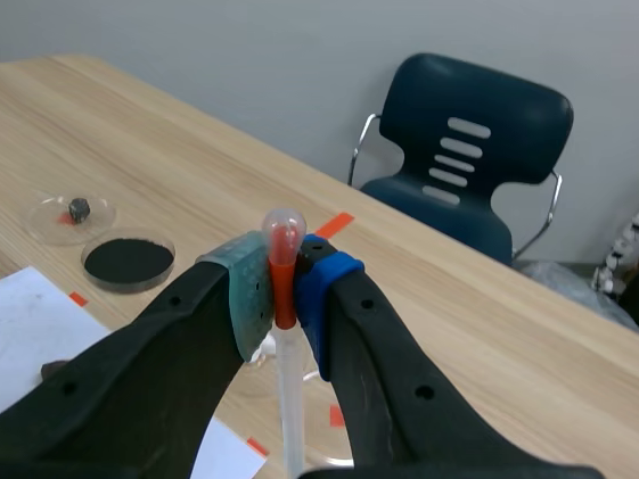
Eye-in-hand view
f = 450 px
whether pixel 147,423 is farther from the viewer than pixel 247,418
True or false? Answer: False
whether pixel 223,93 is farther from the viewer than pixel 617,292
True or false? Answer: False
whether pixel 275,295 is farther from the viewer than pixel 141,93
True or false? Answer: False
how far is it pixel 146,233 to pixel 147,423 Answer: Around 18.2 in
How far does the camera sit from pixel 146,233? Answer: Around 19.8 in
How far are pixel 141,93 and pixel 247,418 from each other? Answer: Around 25.4 in
